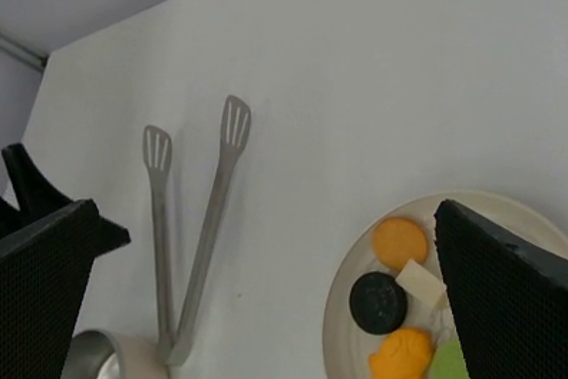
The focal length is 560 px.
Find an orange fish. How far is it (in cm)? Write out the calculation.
Position in the image: (399, 363)
Edge pixels: (370, 354), (423, 376)
Size in pixels = √((423 − 370)² + (376 − 354)²) = 57 px
True size ≈ 3.9 cm
Depth = focal length × true size / size in pixels = 560 × 3.9 / 57 = 38.3 cm
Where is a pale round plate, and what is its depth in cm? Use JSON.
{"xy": [349, 345], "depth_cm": 42.9}
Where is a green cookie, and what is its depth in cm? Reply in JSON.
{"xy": [451, 378], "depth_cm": 37.2}
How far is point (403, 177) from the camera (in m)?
0.474
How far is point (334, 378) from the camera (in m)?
0.414
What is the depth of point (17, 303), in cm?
10.2
